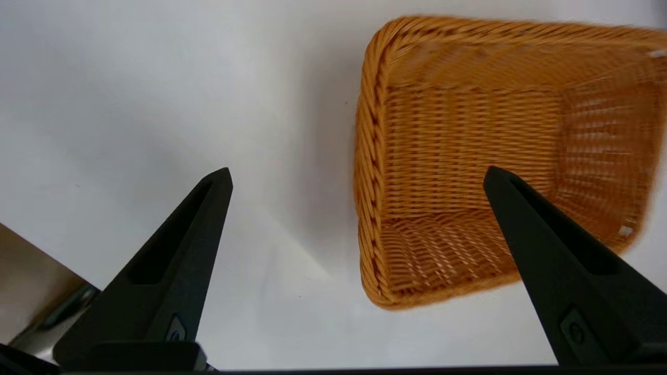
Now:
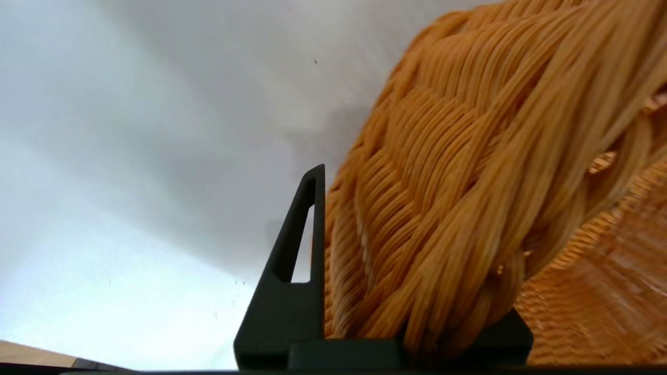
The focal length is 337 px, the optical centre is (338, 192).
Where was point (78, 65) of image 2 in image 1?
[258, 128]
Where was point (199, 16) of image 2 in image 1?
[314, 109]
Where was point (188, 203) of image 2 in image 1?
[288, 210]
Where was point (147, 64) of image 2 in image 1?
[288, 129]
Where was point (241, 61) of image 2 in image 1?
[329, 129]
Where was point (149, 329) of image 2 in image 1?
[238, 320]
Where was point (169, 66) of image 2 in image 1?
[297, 130]
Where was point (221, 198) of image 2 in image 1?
[307, 208]
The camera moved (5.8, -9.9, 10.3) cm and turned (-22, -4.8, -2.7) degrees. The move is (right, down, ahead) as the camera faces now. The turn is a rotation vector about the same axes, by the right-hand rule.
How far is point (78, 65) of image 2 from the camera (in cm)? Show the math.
Match in image 1: (258, 128)
Lens distortion: small
With the camera's turn undone = (258, 128) rotated by (22, 4.8, 2.7) degrees = (284, -26)
Parallax in x = 284 - 78 = 206 px
Pixels from centre = 284 - 338 = -54 px
Depth = (focal length * move right - pixels from centre * move ahead) / parallax = (337 * 5.8 - (-54) * 10.3) / 206 = (1954.6 - (-556.2)) / 206 = 2510.8 / 206 = 12.2 cm
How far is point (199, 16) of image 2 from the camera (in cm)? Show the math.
Match in image 1: (314, 109)
Lens distortion: small
With the camera's turn undone = (314, 109) rotated by (22, 4.8, 2.7) degrees = (349, -52)
Parallax in x = 349 - 199 = 150 px
Pixels from centre = 349 - 338 = 11 px
Depth = (focal length * move right - pixels from centre * move ahead) / parallax = (337 * 5.8 - 11 * 10.3) / 150 = (1954.6 - 113.3) / 150 = 1841.3 / 150 = 12.3 cm
